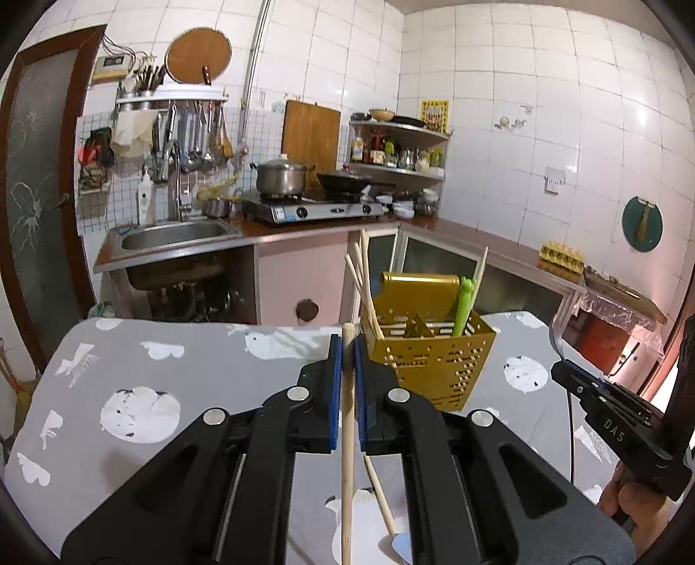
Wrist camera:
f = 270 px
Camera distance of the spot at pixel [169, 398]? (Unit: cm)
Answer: That's 26.4 centimeters.
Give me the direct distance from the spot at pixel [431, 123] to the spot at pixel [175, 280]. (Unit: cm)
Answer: They're about 202.9 centimeters apart.
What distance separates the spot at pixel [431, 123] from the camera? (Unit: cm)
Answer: It's about 181.0 centimeters away.
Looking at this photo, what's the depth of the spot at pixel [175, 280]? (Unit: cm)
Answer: Depth: 85.6 centimeters.
